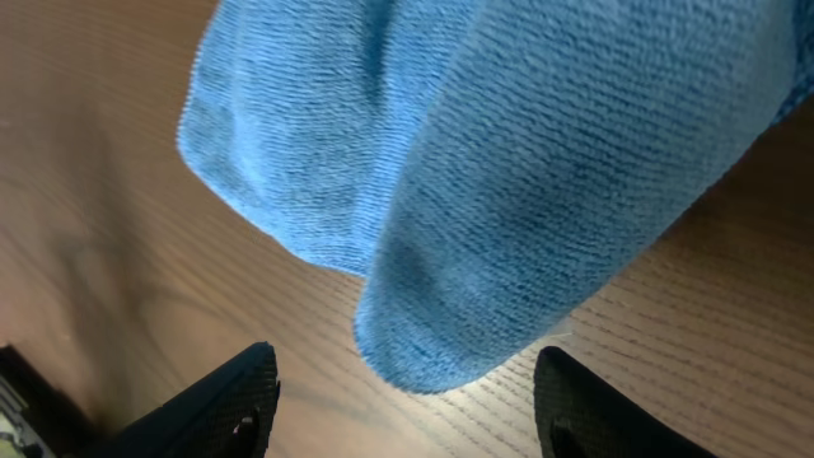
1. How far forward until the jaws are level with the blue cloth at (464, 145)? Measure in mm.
approx. 22 mm
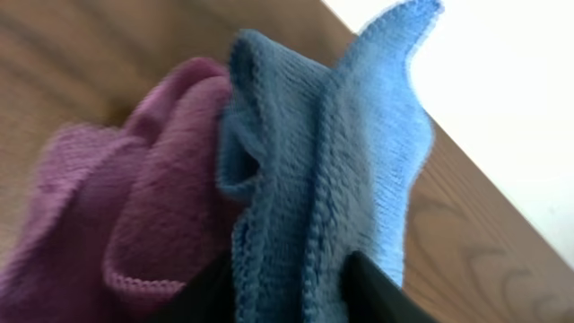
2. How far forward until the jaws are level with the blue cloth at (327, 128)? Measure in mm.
approx. 9 mm
